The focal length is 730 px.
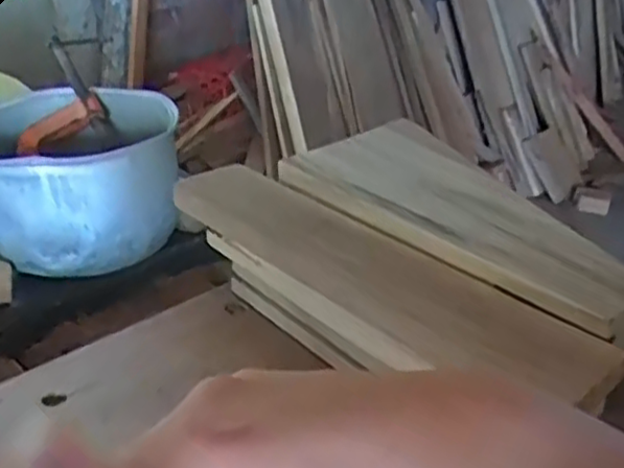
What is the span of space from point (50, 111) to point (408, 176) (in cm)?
48.1

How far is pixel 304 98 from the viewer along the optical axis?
2483 millimetres

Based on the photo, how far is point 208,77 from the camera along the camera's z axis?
2.84 metres

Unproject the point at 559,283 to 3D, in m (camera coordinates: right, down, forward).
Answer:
(0.157, 0.031, 0.460)

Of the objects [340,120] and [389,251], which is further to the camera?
[340,120]

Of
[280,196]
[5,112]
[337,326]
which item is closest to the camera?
[337,326]

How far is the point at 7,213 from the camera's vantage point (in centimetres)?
74.0

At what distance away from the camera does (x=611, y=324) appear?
424 millimetres

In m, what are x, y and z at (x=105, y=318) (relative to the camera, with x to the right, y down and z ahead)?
(-0.232, 0.094, 0.823)

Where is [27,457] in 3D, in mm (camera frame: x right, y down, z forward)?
(-194, 153, 502)

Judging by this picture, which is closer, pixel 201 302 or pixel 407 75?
pixel 201 302

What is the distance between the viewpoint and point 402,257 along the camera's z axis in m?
0.51

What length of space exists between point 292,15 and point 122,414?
222.2 centimetres

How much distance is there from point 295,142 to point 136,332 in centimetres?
190.2

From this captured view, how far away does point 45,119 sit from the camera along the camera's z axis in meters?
0.87

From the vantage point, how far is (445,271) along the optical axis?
0.51 metres

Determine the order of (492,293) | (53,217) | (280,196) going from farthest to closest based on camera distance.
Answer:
1. (53,217)
2. (280,196)
3. (492,293)

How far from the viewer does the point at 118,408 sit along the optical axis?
53.3 cm

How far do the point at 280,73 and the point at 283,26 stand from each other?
17.8 centimetres

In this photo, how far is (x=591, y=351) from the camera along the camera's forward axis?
1.368 feet

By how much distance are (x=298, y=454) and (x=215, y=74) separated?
8.953 feet

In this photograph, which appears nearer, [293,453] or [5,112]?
[293,453]

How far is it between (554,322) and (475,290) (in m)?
0.06
